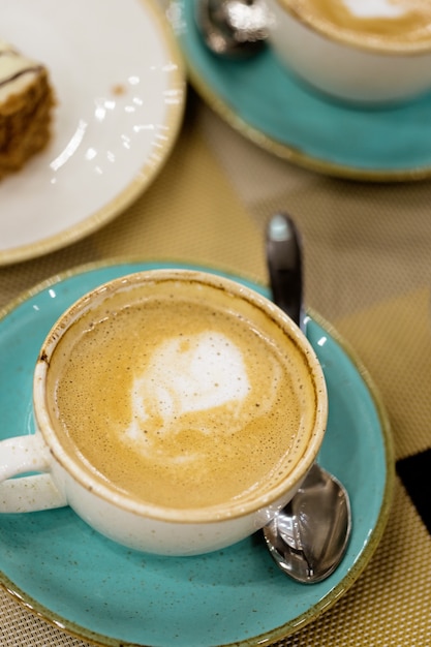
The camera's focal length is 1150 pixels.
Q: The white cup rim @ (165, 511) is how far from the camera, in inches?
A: 13.8
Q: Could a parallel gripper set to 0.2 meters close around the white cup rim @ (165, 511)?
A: Yes
